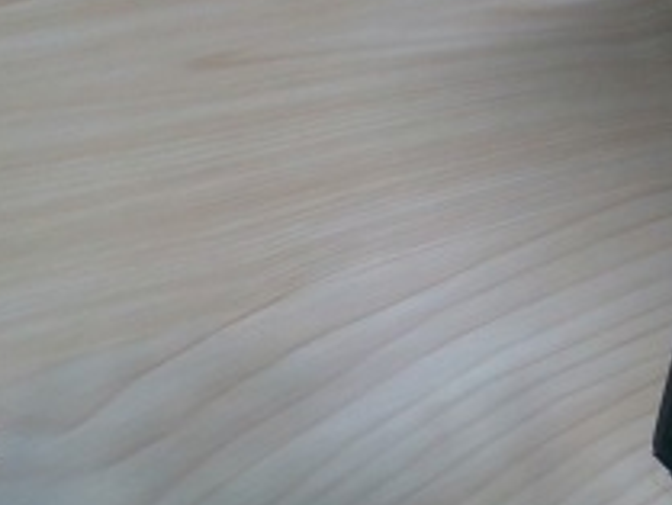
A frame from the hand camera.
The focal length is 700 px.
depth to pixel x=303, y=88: 0.225 m
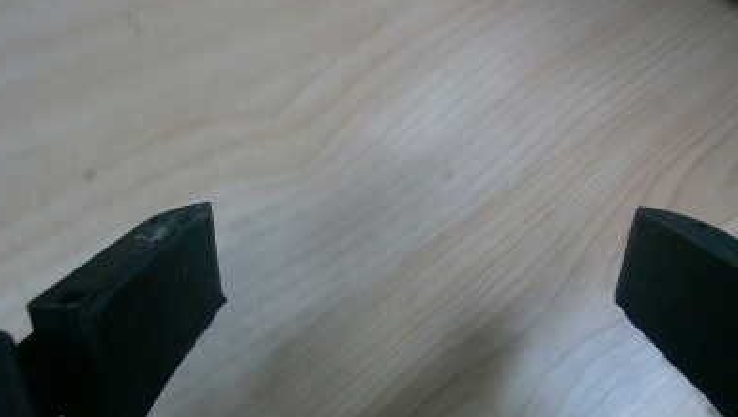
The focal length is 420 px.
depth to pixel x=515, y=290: 0.129 m
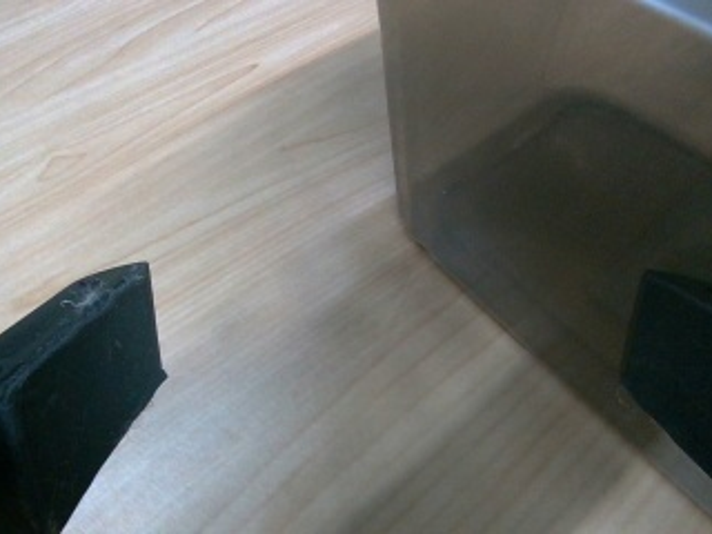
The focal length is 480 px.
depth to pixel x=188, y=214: 0.191 m
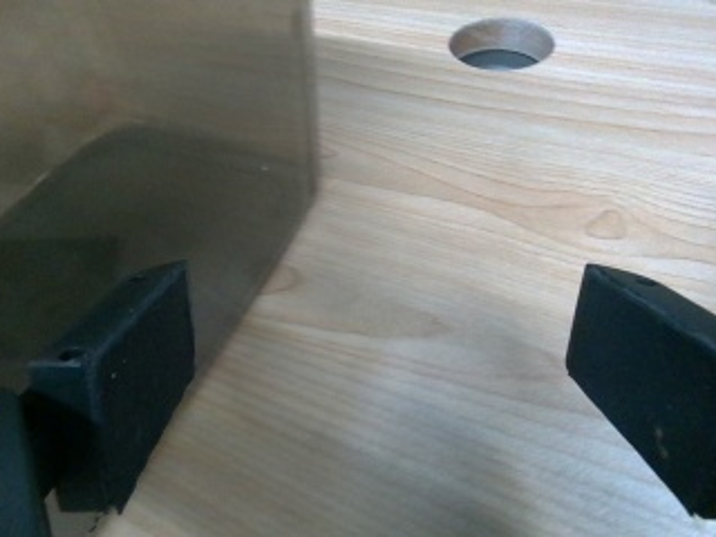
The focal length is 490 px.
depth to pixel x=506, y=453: 0.125 m
